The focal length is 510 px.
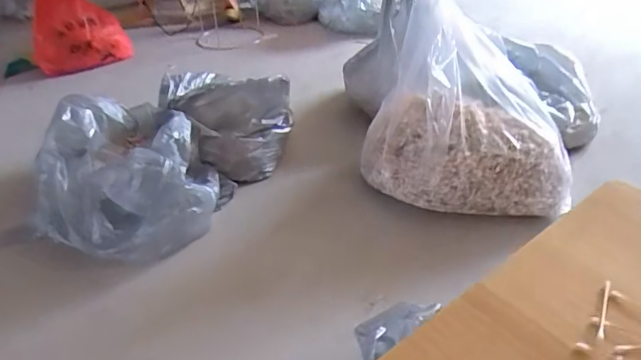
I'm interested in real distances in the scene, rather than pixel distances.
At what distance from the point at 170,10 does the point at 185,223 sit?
65.25 inches

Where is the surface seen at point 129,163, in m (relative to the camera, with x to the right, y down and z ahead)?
(-0.427, -0.037, 1.129)

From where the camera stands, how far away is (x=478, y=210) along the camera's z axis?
1259 millimetres

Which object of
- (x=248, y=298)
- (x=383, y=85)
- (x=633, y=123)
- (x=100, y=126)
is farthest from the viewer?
(x=633, y=123)

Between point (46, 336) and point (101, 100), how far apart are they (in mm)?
621

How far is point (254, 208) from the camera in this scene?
4.671ft

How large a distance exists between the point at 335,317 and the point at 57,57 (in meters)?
1.59

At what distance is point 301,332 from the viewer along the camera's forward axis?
108.6cm

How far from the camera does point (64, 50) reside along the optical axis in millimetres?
1959

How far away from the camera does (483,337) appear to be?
0.41 meters

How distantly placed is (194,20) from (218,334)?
1.75 m

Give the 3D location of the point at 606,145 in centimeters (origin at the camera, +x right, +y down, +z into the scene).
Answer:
(102.4, -12.5, 180.4)

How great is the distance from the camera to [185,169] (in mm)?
1303

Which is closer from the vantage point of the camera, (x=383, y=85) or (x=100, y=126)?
(x=100, y=126)

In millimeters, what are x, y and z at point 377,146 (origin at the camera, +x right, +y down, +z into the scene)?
(159, -94, 1414)

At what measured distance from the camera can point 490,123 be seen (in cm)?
131.2

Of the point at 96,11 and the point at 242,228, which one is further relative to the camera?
the point at 96,11

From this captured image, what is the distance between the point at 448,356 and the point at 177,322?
0.88 meters

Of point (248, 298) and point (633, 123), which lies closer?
point (248, 298)

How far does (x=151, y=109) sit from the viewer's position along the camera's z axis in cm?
147.3

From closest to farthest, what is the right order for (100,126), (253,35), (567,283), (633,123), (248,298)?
(567,283), (248,298), (100,126), (633,123), (253,35)

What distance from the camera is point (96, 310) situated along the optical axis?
1.16 metres

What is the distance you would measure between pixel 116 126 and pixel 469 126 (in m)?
0.98
